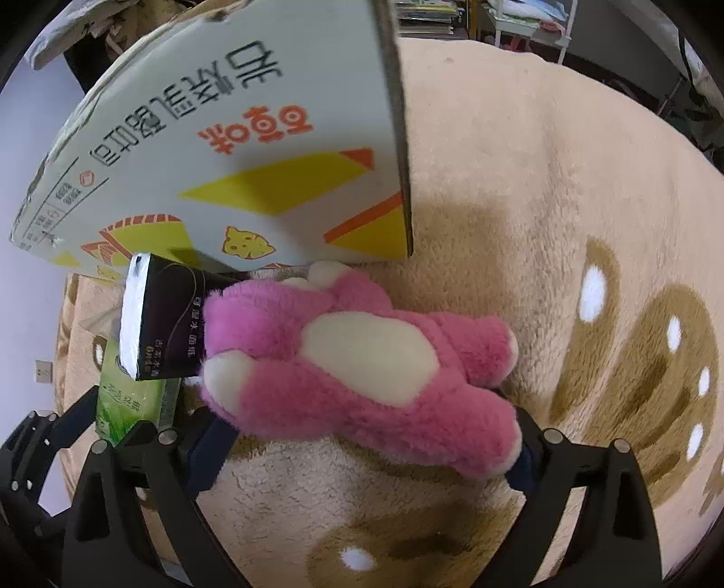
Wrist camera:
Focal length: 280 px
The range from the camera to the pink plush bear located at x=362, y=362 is 8 centimetres.
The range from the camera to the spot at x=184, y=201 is 7 centimetres.
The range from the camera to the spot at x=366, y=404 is 7 centimetres.
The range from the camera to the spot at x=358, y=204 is 8 centimetres.
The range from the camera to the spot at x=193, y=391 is 14 centimetres.
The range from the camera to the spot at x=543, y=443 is 7 centimetres.
